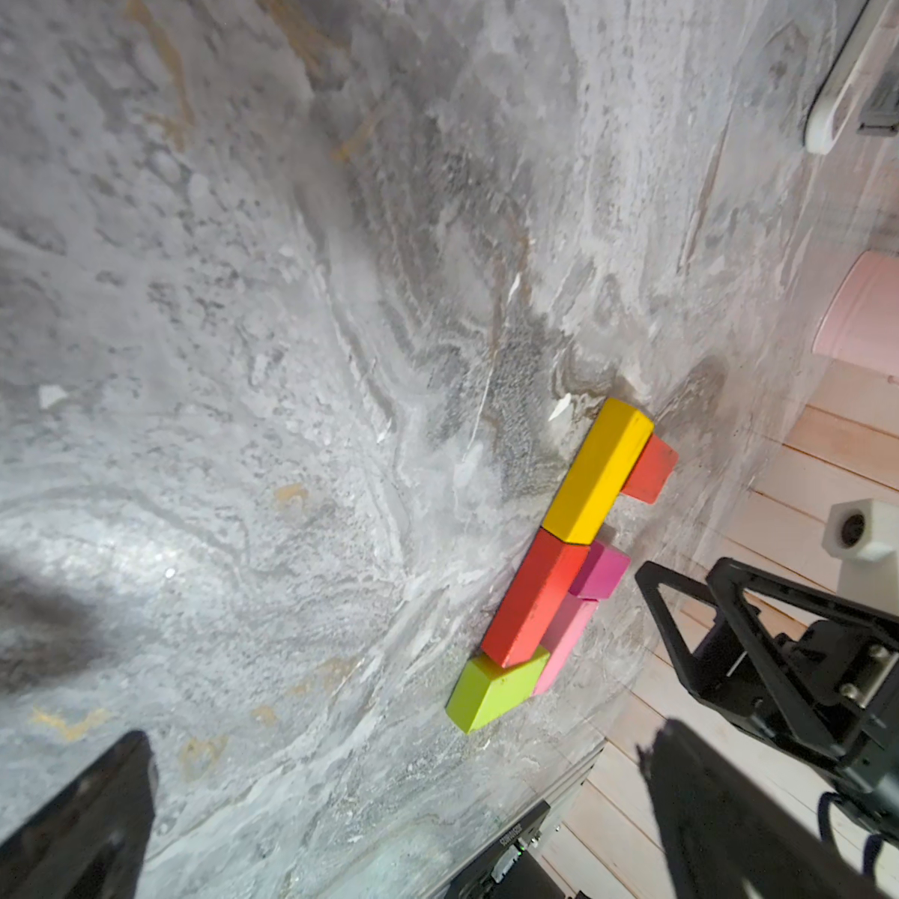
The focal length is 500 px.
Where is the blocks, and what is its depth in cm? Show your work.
Pixel: (553, 560)
Edge pixels: (499, 666), (563, 542)
Apparent size = √((563 - 499)² + (666 - 542)²) = 140 px
True size ≈ 6.0 cm
Distance from the camera = focal length × true size / apparent size = 500 × 6.0 / 140 = 21.4 cm
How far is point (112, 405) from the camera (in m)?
0.082
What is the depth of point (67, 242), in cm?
6.9
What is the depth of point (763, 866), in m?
0.068
